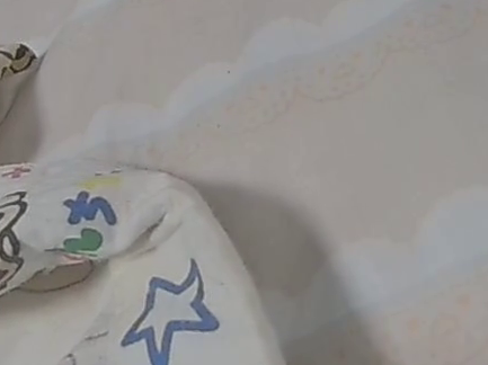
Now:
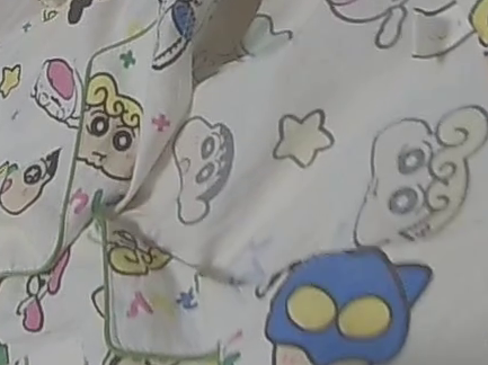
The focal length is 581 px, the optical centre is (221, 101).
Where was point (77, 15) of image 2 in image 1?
out of view
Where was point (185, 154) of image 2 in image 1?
out of view
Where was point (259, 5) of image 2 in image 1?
out of view
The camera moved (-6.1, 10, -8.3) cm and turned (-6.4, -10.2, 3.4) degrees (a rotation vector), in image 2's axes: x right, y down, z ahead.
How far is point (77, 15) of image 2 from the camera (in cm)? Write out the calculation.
In image 1: out of view, so can't triangulate
Depth by eye ~ 31.7 cm
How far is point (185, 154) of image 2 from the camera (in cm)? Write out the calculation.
In image 1: out of view, so can't triangulate
Depth by eye ~ 23.6 cm
